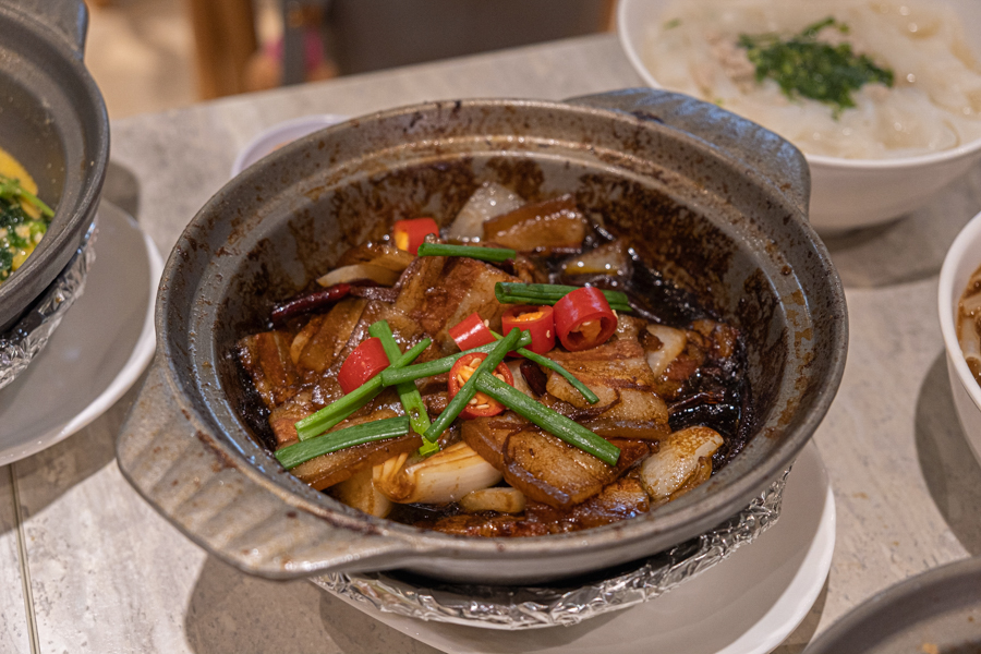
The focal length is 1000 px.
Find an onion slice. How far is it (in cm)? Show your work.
Position in the image: (435, 476)
Opposite edges: (374, 482), (497, 470)
Size in pixels = sqrt((497 - 374)**2 + (482 - 470)**2) = 124 px
Real size ~ 3.9 cm
Depth = focal length * real size / size in pixels = 1000 * 3.9 / 124 = 31.5 cm
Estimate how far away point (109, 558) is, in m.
0.37
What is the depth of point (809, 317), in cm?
33.0
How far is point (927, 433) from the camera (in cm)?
42.2
